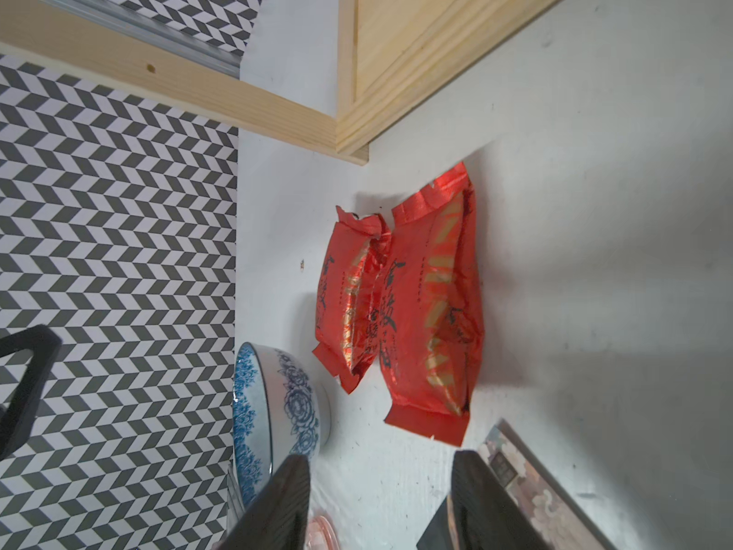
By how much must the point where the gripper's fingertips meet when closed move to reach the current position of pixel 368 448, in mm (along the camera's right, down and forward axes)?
(4, 46, 92)

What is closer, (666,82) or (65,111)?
(666,82)

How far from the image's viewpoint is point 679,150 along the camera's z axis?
0.08m

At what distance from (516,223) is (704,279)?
5.0 cm

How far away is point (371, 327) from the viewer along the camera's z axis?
0.17m

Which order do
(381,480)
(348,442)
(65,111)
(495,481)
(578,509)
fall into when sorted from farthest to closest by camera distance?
(65,111) > (348,442) > (381,480) > (578,509) > (495,481)

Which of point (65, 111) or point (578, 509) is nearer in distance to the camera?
point (578, 509)

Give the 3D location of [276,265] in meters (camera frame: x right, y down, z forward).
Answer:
(-0.096, -0.009, 0.326)

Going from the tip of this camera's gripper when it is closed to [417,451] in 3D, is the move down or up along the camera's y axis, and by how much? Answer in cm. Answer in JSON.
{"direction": "down", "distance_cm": 2.8}

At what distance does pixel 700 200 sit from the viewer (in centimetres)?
7.8

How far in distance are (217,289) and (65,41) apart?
1.585ft

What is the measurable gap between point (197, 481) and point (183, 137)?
57.4cm

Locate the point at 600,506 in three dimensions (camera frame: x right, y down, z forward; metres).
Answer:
(0.070, 0.065, 0.091)

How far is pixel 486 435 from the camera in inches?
4.74

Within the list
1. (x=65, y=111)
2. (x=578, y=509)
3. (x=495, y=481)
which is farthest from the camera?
(x=65, y=111)

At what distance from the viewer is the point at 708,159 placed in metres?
0.08

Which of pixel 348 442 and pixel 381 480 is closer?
pixel 381 480

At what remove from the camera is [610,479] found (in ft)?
0.29

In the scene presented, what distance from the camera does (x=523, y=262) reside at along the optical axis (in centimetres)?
11.2

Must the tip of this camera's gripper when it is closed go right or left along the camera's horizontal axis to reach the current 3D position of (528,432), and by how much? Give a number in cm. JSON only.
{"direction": "right", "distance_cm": 5.9}

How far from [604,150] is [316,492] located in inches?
10.43

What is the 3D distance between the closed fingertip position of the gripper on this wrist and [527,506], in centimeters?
6.4

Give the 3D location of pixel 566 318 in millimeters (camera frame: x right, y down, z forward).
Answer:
(64, 13, 101)

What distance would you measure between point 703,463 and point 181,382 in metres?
0.62

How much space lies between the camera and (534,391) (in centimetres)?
10.7

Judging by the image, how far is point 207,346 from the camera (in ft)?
1.80
